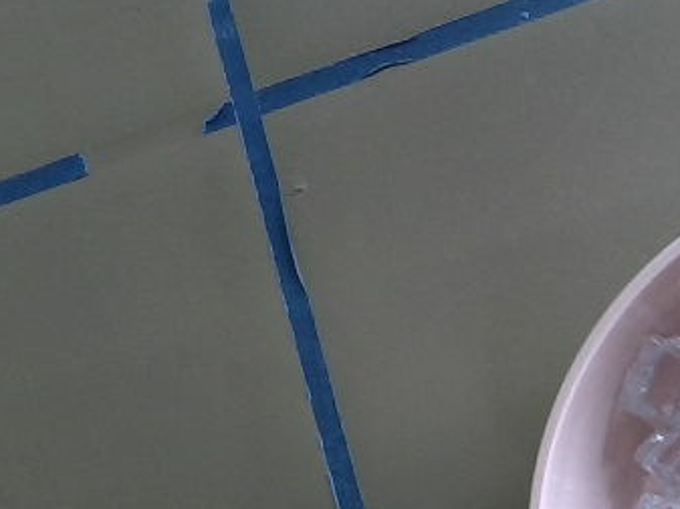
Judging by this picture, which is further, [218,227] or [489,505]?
[218,227]

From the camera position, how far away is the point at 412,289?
0.351 m

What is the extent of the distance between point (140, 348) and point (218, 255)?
0.049m

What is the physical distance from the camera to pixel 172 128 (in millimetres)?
383

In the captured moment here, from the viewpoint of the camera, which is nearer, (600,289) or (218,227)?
(600,289)

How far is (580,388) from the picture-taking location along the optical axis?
0.789ft

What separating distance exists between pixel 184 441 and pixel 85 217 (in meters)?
0.099

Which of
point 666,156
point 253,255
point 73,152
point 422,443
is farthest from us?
point 73,152

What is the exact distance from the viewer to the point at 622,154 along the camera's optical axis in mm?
328

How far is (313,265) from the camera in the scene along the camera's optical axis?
0.364 meters

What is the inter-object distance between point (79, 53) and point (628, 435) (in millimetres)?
265

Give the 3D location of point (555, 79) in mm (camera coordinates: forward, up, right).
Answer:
(336, 64, 79)

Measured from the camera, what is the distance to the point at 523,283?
0.338m

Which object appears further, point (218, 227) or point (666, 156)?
point (218, 227)

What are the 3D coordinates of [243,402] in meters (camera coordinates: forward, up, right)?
(0.371, -0.057, -0.037)

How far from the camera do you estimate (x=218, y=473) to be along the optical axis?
37.3 centimetres

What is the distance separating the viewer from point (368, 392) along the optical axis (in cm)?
35.5

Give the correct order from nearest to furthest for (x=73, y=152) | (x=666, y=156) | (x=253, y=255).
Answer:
(x=666, y=156)
(x=253, y=255)
(x=73, y=152)

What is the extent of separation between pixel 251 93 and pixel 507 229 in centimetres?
11.5

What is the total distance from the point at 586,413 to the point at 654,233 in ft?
0.309

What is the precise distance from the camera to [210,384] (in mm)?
375

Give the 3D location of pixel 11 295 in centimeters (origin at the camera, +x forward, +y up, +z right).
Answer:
(40.3, -1.7, -13.3)

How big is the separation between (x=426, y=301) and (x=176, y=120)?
125mm
